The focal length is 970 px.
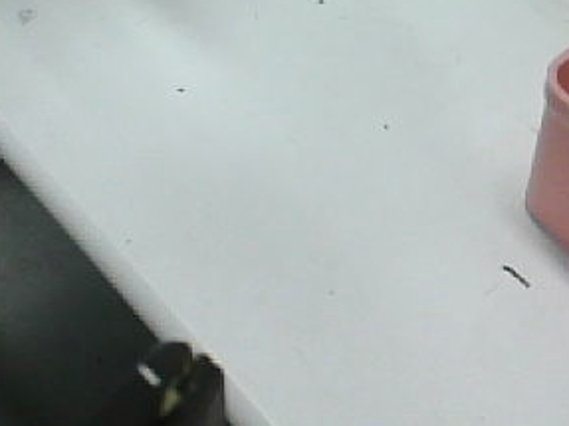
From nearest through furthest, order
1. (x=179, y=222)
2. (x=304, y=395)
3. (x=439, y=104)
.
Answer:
(x=304, y=395), (x=179, y=222), (x=439, y=104)

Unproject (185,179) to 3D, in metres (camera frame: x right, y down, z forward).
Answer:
(-0.047, -0.017, 0.478)

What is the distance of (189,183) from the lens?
0.477 m

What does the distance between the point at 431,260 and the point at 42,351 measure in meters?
0.900

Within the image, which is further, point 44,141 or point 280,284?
point 44,141

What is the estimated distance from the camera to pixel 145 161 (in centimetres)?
48.3

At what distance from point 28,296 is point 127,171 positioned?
87.1 centimetres

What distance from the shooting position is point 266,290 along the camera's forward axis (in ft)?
1.475

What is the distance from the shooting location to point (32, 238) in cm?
134.5

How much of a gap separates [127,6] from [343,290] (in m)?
0.201

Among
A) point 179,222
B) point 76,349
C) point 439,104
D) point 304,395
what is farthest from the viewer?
point 76,349

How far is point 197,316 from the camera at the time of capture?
44.4 cm

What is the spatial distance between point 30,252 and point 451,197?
0.957 m

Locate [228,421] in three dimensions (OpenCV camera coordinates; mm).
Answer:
(-23, 89, 436)

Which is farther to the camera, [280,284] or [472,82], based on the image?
[472,82]

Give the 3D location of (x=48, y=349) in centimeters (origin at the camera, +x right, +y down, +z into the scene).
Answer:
(-29.0, 16.7, 126.8)

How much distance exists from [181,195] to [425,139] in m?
0.125

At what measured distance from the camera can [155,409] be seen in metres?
0.097

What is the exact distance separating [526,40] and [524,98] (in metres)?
0.040

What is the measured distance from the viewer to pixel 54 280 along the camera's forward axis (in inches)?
51.79

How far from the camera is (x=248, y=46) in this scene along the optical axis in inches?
20.46

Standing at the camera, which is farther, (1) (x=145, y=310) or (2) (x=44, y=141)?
(2) (x=44, y=141)

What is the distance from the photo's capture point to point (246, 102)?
501mm
